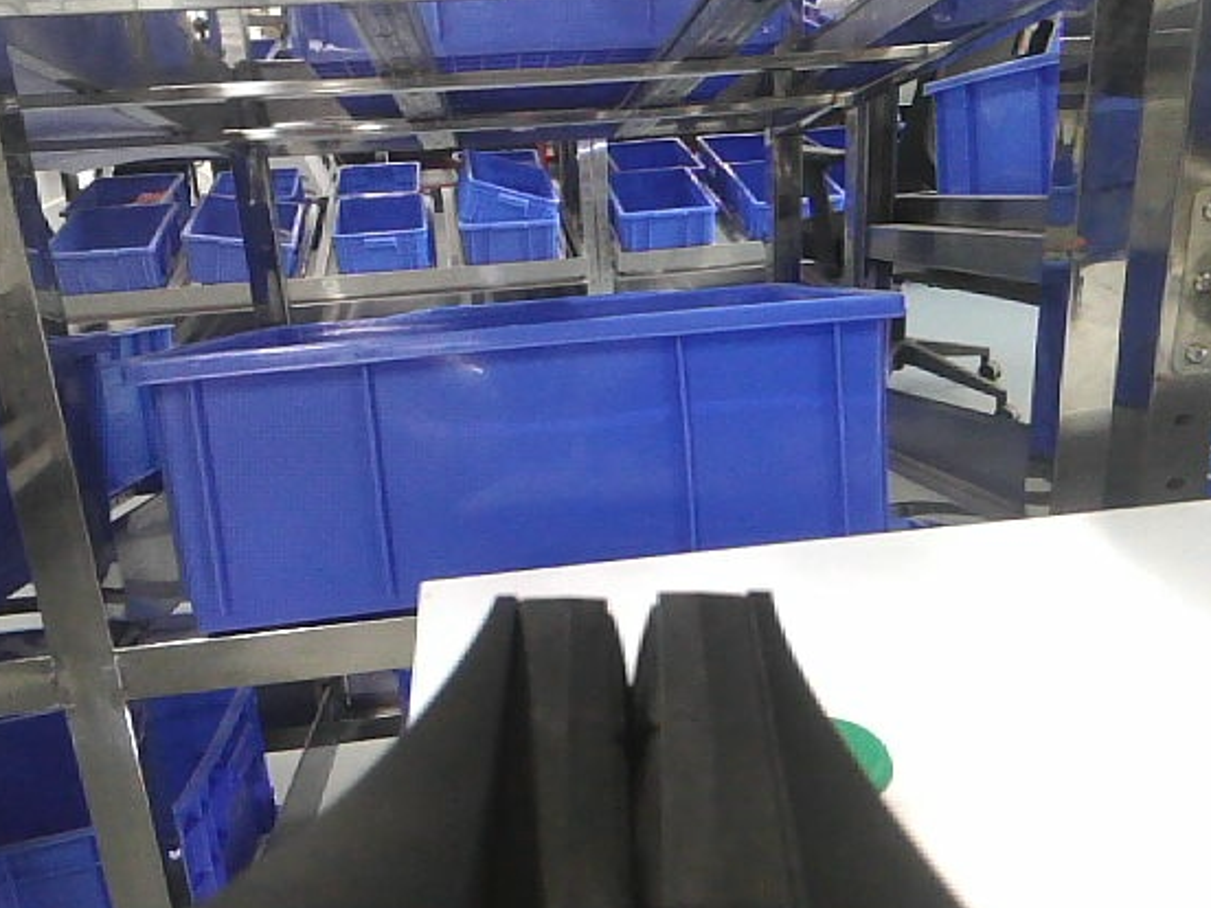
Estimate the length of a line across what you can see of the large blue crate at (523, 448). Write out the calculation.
Physical size ≈ 44.0 cm
Endpoints: (169, 492), (885, 405)
Size in the image = √((885 - 169)² + (492 - 405)²) = 721 px
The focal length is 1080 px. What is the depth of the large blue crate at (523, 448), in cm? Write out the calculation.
Distance = focal length × physical size / size in the image = 1080 × 44.0 / 721 = 65.9 cm
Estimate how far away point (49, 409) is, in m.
0.619
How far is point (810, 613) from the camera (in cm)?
54.7
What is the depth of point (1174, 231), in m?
0.706
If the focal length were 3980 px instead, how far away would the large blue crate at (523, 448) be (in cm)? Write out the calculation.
Distance = focal length × physical size / size in the image = 3980 × 44.0 / 721 = 242.9 cm
